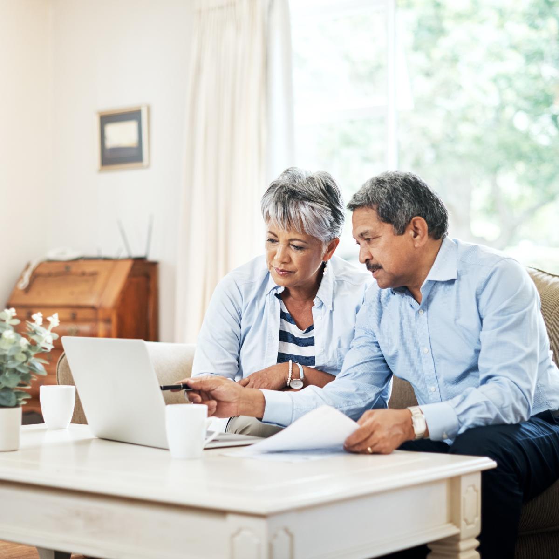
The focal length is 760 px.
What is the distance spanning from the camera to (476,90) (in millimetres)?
5188

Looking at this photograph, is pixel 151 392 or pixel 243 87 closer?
pixel 151 392

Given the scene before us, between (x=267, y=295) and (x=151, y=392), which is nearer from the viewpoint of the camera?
(x=151, y=392)

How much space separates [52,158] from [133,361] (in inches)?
141

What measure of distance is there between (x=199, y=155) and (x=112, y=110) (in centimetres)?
77

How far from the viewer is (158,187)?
4262 millimetres

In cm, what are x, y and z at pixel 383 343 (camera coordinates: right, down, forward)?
(25, 15, 182)

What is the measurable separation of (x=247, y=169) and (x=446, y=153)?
2.09 metres

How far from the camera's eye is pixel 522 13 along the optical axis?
4926 mm

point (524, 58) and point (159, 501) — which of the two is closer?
point (159, 501)

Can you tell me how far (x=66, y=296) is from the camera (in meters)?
3.83

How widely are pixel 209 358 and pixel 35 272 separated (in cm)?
237

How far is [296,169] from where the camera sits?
208 centimetres

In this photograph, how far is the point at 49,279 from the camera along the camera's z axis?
4000 mm

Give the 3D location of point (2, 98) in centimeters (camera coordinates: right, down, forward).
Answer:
(-157, -103, 429)

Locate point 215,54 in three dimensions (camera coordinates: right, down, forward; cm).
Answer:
(-33, -118, 395)

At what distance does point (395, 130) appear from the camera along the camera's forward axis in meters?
3.80

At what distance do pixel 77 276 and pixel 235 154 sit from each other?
1034 millimetres

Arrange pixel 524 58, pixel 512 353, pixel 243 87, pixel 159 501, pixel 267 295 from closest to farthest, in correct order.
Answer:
pixel 159 501
pixel 512 353
pixel 267 295
pixel 243 87
pixel 524 58

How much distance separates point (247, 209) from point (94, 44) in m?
1.54

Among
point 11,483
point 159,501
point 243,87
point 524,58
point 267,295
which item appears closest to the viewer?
point 159,501

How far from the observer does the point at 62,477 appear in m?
1.13

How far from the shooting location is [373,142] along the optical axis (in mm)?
4332
